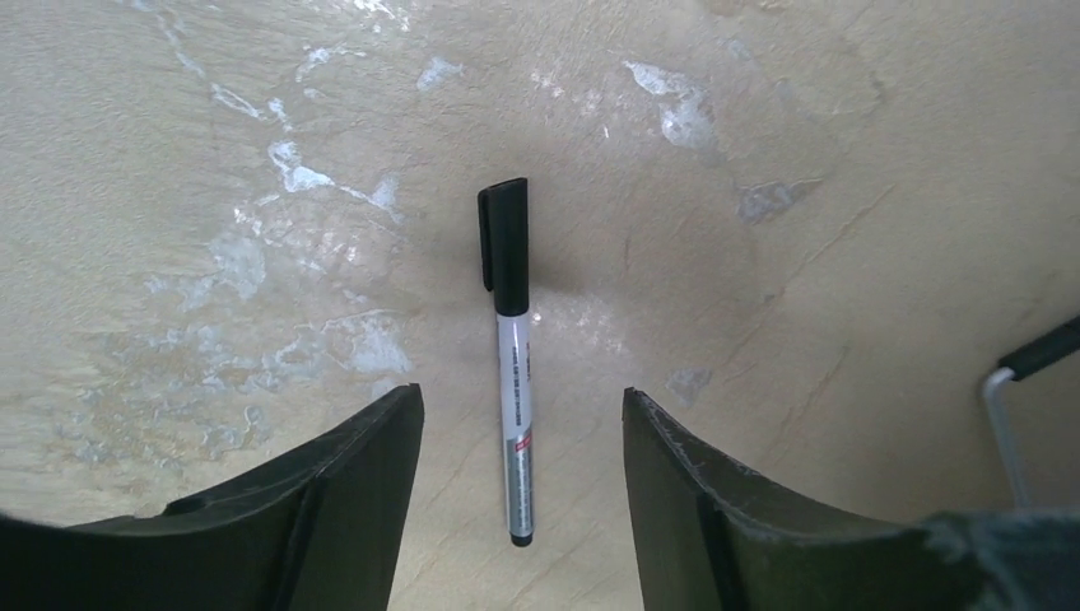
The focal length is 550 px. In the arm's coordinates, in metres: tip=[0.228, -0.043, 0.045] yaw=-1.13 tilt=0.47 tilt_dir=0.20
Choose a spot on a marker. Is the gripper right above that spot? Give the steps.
Marker: pixel (512, 364)
Going straight down, the gripper lands at: (511, 347)
Offset right in the image ~ 0.001 m
Offset up in the image ~ -0.006 m
Image right, in the arm's axes = (cos(yaw), sin(yaw)) = (cos(-1.13), sin(-1.13)) = (0.427, -0.904)
Image up, in the arm's axes = (-sin(yaw), cos(yaw)) = (0.904, 0.427)
Move = offset right * image right + offset up * image up = 0.001 * (0.427, -0.904) + (-0.006) * (0.904, 0.427) = (-0.005, -0.003) m
Goal = tip + move = (0.228, -0.043) + (-0.005, -0.003) = (0.223, -0.046) m
Length of the move = sqrt((-0.005)**2 + (-0.003)**2) = 0.006 m
Lined up (within 0.02 m)? 0.006 < 0.02, so yes
